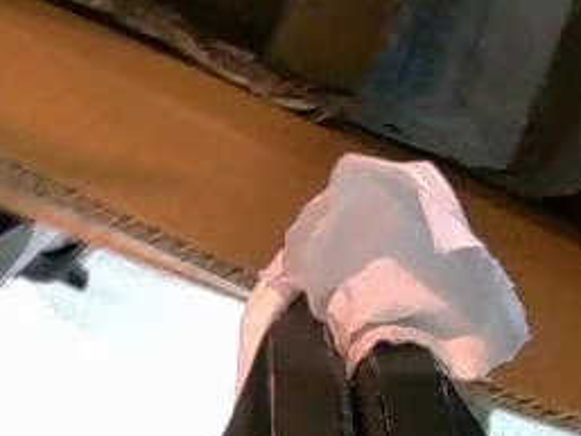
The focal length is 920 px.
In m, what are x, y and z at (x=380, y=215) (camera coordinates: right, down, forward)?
(0.010, 0.000, 0.103)

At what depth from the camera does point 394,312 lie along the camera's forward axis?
0.320 feet

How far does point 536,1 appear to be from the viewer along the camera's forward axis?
18.18 inches

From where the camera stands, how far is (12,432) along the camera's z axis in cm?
60.4

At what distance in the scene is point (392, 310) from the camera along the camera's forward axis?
98mm

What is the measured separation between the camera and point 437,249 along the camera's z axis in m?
0.100

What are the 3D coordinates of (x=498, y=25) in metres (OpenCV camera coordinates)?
(0.105, -0.097, 0.464)

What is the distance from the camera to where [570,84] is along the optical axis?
0.492 meters

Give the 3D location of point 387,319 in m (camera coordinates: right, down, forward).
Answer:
(0.010, 0.011, 0.097)

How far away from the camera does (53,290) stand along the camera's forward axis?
23.28 inches

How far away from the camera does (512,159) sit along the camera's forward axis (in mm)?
496

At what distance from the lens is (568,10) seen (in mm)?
472

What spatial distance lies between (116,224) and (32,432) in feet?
1.577
